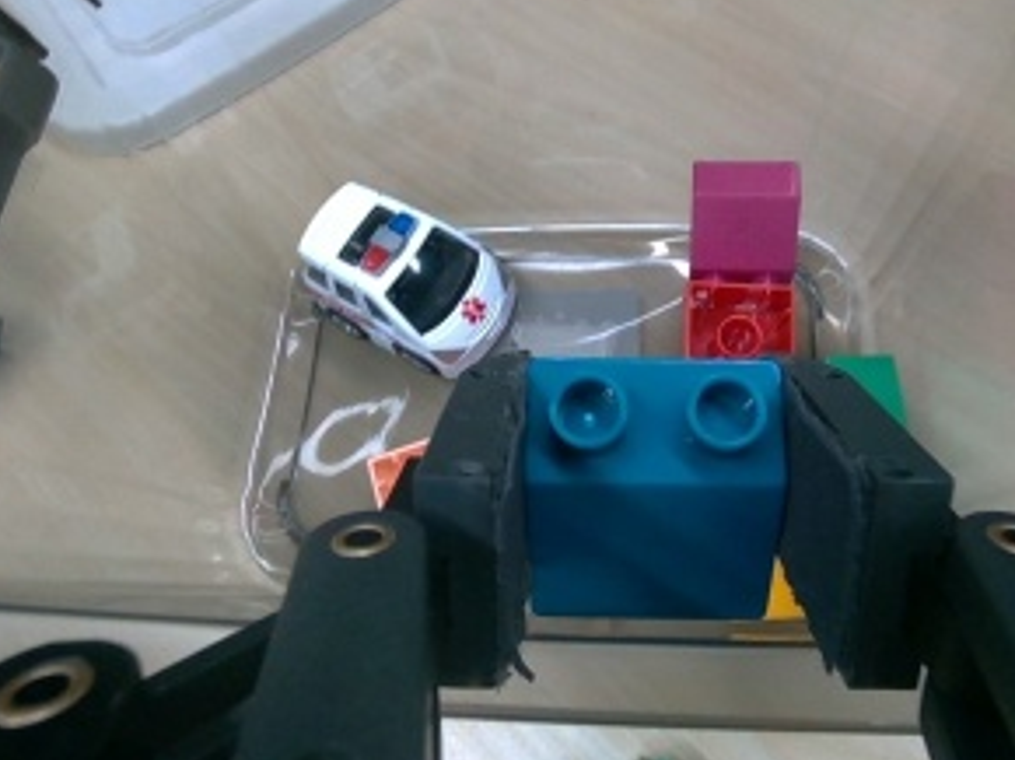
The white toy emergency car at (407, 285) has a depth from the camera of 8.8 inches.
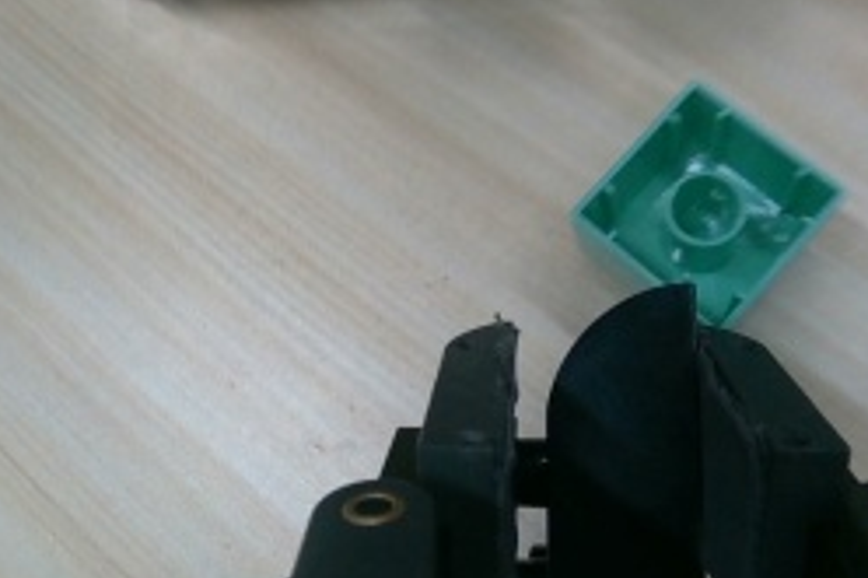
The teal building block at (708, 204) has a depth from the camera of 5.2 inches.
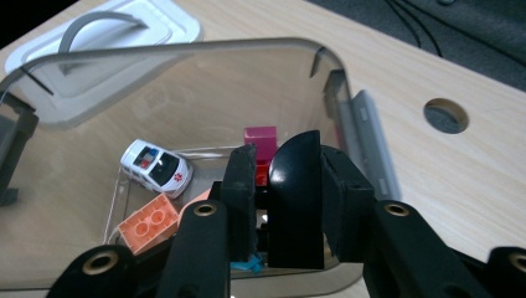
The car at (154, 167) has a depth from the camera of 9.8 inches.
